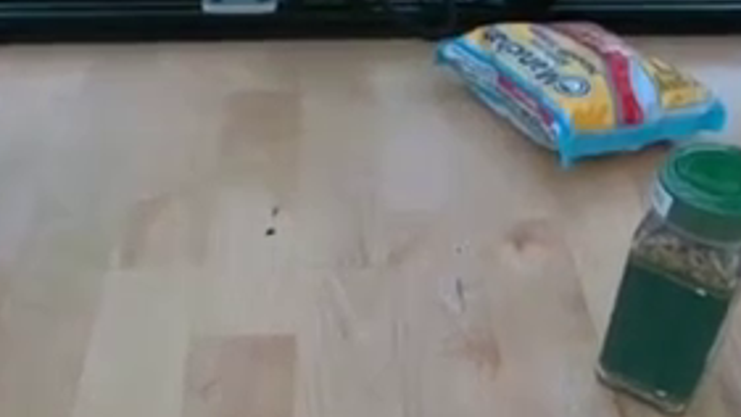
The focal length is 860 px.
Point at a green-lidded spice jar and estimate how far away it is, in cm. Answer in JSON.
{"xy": [697, 241], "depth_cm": 30.6}
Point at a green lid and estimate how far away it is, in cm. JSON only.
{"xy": [721, 186], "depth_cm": 30.3}
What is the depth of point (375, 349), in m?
0.390
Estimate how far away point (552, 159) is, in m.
0.496
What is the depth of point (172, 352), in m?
0.387
